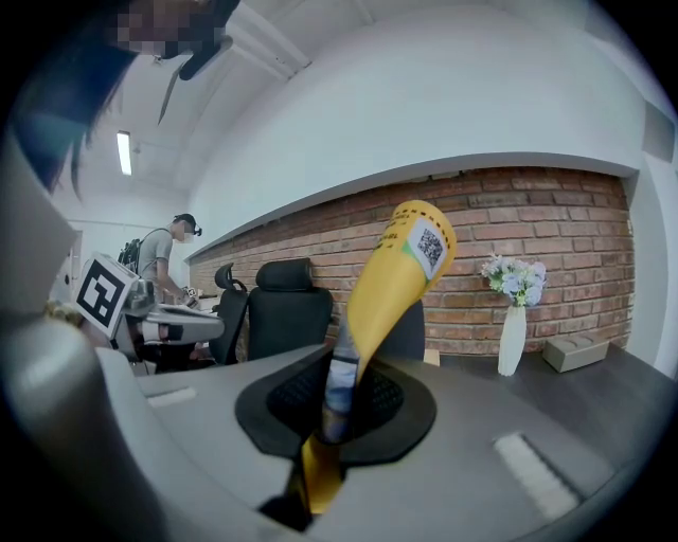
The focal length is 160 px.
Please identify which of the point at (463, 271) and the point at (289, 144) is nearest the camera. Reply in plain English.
Weighing the point at (463, 271) against the point at (289, 144) for camera distance, the nearer is the point at (463, 271).
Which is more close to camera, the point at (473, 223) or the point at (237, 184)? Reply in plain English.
Between the point at (473, 223) and the point at (237, 184), the one that comes first in depth is the point at (473, 223).
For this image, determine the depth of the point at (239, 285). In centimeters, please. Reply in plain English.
The point at (239, 285) sits 99.8 centimeters from the camera.
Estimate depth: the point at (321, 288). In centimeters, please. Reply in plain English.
The point at (321, 288) appears at a camera distance of 74.4 centimeters.
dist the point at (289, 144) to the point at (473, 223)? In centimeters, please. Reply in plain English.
Straight-line distance, the point at (289, 144) to the point at (473, 223): 98.4 centimeters.
